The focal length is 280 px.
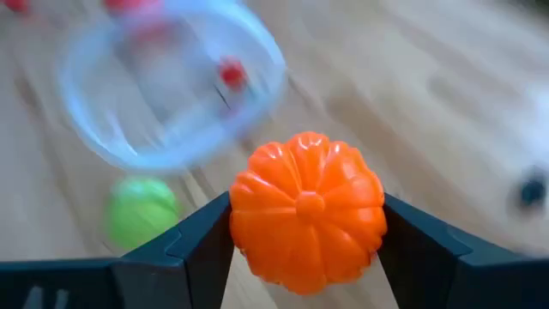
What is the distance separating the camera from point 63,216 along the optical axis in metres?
0.224

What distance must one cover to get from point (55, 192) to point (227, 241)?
0.745 feet

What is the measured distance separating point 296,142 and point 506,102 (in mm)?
280

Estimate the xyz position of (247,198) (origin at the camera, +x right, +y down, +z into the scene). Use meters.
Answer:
(-0.010, 0.013, 0.087)

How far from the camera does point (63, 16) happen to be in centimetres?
35.1

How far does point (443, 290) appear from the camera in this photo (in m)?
0.063

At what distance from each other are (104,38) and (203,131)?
7.63 inches

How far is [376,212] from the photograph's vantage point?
3.32 inches

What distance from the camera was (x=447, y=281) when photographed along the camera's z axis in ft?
0.202

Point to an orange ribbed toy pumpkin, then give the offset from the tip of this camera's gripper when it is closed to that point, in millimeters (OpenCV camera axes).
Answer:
(306, 213), offset (-3, -2, -28)

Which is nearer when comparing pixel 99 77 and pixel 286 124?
pixel 286 124

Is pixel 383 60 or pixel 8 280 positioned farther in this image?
pixel 383 60

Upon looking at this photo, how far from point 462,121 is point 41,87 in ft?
1.402

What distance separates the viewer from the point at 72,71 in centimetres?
30.2

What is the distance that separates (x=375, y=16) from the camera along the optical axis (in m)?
0.331

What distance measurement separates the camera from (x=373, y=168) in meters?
0.235

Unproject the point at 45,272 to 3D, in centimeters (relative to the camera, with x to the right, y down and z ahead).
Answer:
(-3.0, 1.5, 3.6)

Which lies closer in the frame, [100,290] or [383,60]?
[100,290]
